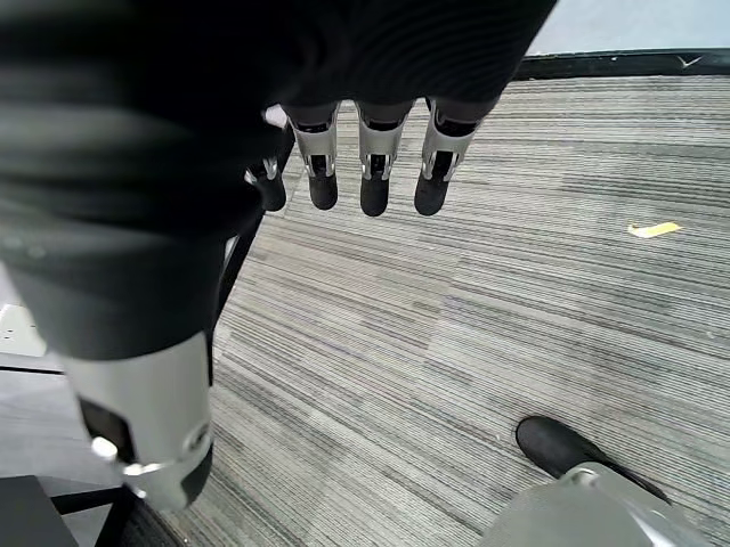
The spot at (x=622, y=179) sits 552mm from the camera.
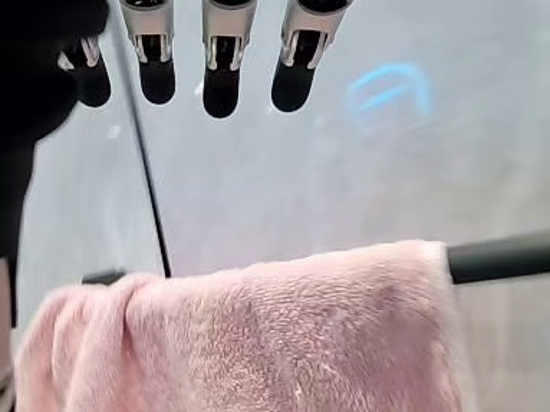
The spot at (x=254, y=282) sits 252mm from the camera.
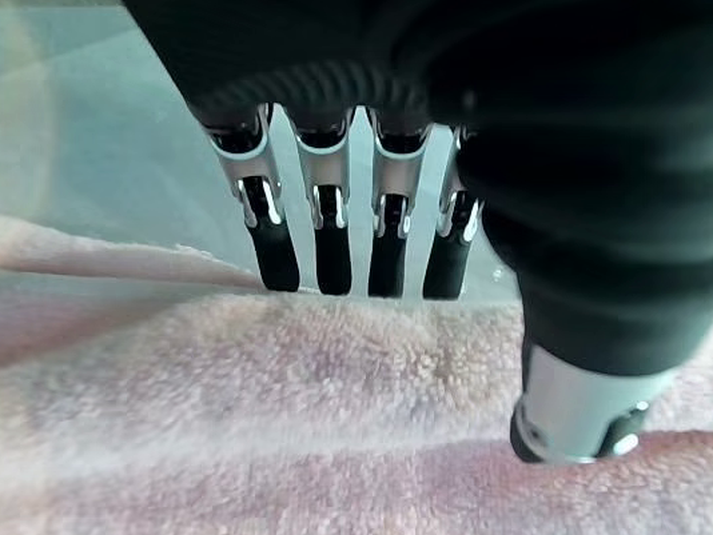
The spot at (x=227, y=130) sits 98mm from the camera.
